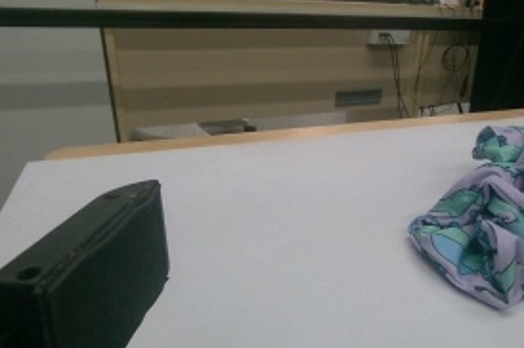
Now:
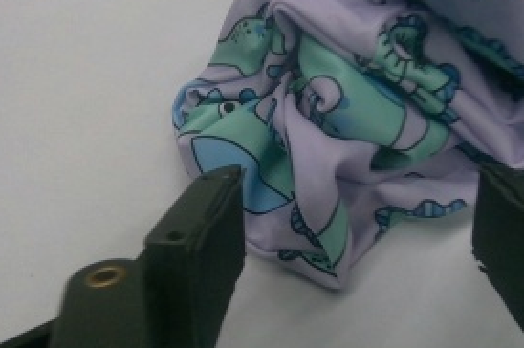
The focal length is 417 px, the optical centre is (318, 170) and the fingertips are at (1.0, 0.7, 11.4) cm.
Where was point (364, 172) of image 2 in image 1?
[523, 255]
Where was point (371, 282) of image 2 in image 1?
[521, 316]
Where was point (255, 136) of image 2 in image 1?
[462, 237]
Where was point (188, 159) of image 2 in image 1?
[426, 242]
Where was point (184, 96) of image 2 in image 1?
[416, 221]
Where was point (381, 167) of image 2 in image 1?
out of view
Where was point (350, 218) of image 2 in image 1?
[515, 274]
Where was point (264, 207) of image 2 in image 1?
[463, 271]
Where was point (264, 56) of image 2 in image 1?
[468, 206]
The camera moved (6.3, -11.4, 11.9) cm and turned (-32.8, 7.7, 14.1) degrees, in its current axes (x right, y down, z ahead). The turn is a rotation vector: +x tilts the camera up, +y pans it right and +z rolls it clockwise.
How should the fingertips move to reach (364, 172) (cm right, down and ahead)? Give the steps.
Match in image 1: (523, 255)
Lens distortion: small
Corrected for the turn = (523, 255) rotated by (32.8, -7.7, -14.1) degrees = (455, -37)
Disparity in y = -37 - 172 = -209 px
Pixels from centre = -37 - 170 = -207 px
Depth = (focal length · move down - pixels from centre · move ahead) / disparity = (417 · (-11.4) - (-207) · 11.9) / (-209) = (-4753.8 - (-2463.3)) / (-209) = -2290.5 / (-209) = 11.0 cm
Right of the camera = (x - centre x) · depth / focal length = (364 - 318) · 11.0 / 417 = 1.2 cm
Down from the camera = (y - centre y) · depth / focal length = (172 - 170) · 11.0 / 417 = 0.1 cm
Offset = (right, down, depth) - fingertips = (1.2, 0.1, 11.0) - (1.0, 0.7, 11.4) = (0.2, -0.6, -0.4) cm
Is that point where the fingertips would close? yes
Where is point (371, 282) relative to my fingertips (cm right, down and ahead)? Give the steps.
Match in image 1: (521, 316)
Lens distortion: small
Corrected for the turn = (521, 316) rotated by (32.8, -7.7, -14.1) degrees = (453, 26)
Disparity in y = 26 - 282 = -256 px
Pixels from centre = 26 - 170 = -144 px
Depth = (focal length · move down - pixels from centre · move ahead) / disparity = (417 · (-11.4) - (-144) · 11.9) / (-256) = (-4753.8 - (-1713.6)) / (-256) = -3040.2 / (-256) = 11.9 cm
Right of the camera = (x - centre x) · depth / focal length = (371 - 318) · 11.9 / 417 = 1.5 cm
Down from the camera = (y - centre y) · depth / focal length = (282 - 170) · 11.9 / 417 = 3.2 cm
Offset = (right, down, depth) - fingertips = (1.5, 3.2, 11.9) - (1.0, 0.7, 11.4) = (0.5, 2.5, 0.5) cm
Is that point where the fingertips would close? no
